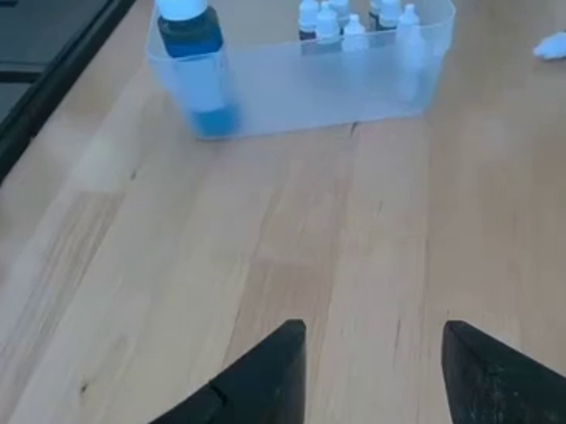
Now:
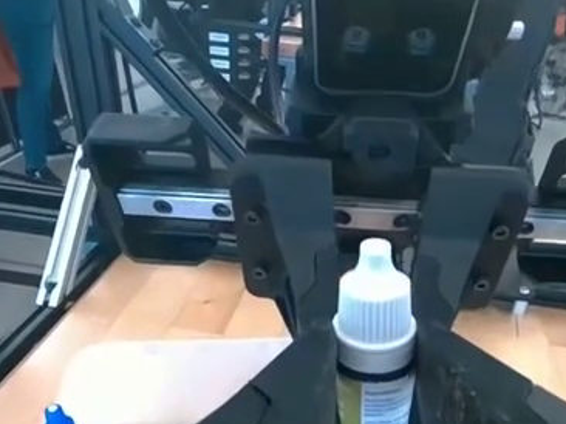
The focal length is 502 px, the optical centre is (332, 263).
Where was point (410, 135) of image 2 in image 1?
out of view
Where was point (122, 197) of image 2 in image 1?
out of view
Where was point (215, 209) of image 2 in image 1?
out of view
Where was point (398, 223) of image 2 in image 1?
out of view
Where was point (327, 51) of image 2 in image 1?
out of view
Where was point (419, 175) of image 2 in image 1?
out of view
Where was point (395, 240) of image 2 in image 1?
out of view
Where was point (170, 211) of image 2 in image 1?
out of view
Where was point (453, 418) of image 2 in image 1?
on the gripper
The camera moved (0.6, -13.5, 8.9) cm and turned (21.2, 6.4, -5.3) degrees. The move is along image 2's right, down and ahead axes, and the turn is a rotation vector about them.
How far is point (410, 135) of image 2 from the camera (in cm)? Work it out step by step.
In image 1: out of view, so can't triangulate
Depth: about 15.4 cm
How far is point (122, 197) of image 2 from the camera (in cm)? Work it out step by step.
In image 1: out of view, so can't triangulate
Depth: about 16.7 cm
